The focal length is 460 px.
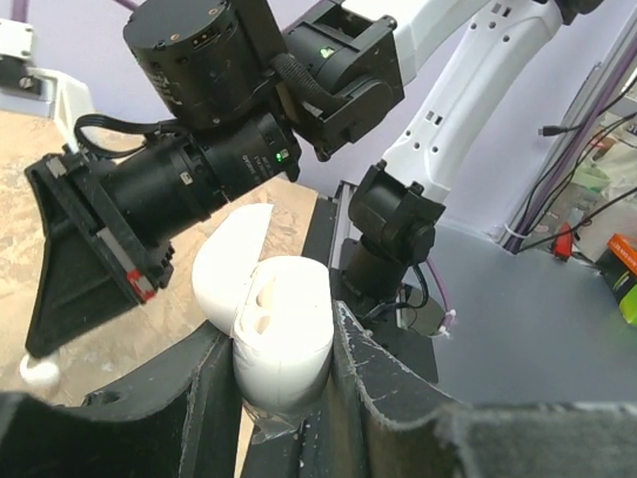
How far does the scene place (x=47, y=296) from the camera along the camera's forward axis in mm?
274

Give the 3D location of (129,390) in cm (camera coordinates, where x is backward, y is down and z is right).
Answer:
(-7.6, 2.5, -3.2)

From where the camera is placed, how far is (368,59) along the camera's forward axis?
27.6 cm

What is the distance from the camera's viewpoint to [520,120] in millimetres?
697

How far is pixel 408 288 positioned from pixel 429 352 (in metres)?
0.10

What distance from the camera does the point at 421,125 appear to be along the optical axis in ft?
1.43

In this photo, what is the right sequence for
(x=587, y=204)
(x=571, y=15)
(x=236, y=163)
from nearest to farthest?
(x=236, y=163), (x=571, y=15), (x=587, y=204)

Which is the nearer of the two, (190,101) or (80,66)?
(190,101)

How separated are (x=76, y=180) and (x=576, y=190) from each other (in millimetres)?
771

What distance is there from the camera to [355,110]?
0.28 metres

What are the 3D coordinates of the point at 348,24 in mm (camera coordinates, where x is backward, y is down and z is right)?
(-296, -140, 19)

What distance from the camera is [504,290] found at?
0.65m

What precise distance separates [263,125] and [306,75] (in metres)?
0.04

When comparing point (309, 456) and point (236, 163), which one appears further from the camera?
point (309, 456)

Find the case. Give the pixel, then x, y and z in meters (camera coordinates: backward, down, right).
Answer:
[282,344], at (-0.102, 0.024, -0.008)

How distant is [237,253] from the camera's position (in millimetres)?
120

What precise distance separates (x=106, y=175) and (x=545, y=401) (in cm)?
46.6

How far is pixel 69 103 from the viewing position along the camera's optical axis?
0.837 ft
